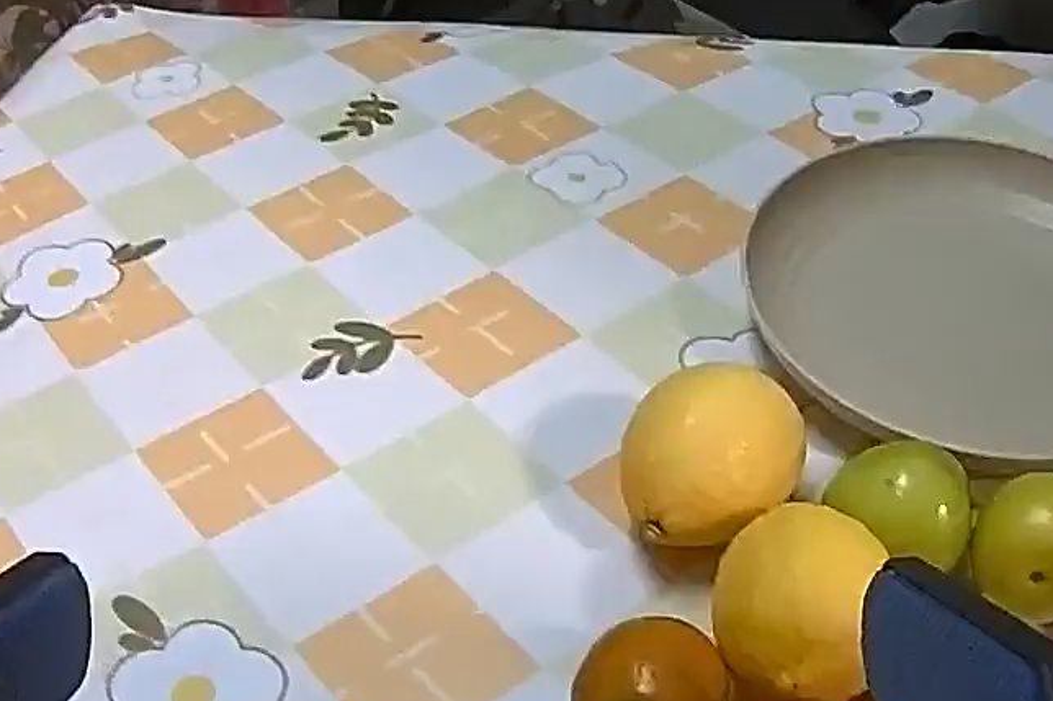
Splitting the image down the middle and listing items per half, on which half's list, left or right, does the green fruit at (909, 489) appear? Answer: right
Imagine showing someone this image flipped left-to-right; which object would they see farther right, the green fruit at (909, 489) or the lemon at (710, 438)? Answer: the lemon
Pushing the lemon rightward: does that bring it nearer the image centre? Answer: no
